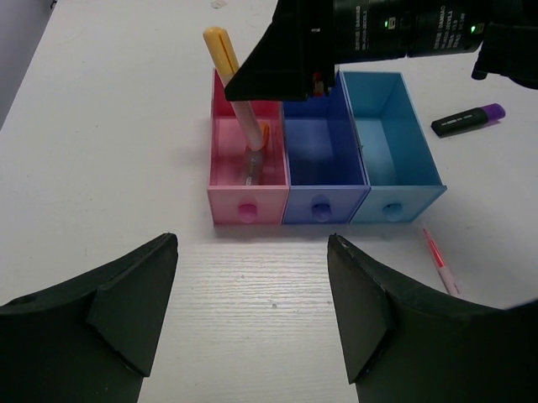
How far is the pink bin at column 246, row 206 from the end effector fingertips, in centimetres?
17.3 centimetres
